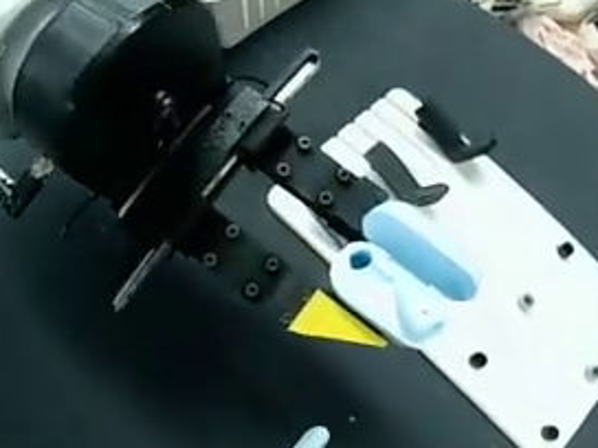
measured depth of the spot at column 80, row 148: 14 cm
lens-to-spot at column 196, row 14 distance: 14 cm
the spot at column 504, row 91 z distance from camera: 41 cm
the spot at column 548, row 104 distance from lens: 40 cm
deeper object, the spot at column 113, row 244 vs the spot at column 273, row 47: the spot at column 273, row 47
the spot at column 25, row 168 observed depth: 40 cm
